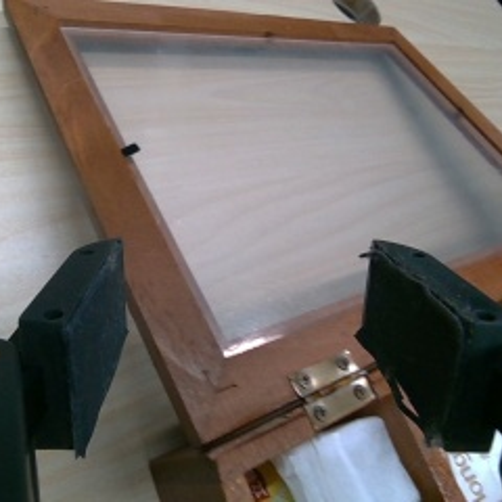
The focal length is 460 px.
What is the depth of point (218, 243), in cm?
19.7
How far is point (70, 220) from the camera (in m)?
0.17
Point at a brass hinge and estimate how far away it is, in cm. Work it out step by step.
Position in the image: (331, 383)
Opposite edges: (320, 362), (346, 414)
Apparent size = √((346 - 320)² + (414 - 362)²) = 58 px
Physical size ≈ 1.6 cm
Depth = focal length · physical size / apparent size = 460 · 1.6 / 58 = 12.7 cm
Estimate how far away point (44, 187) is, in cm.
17.5
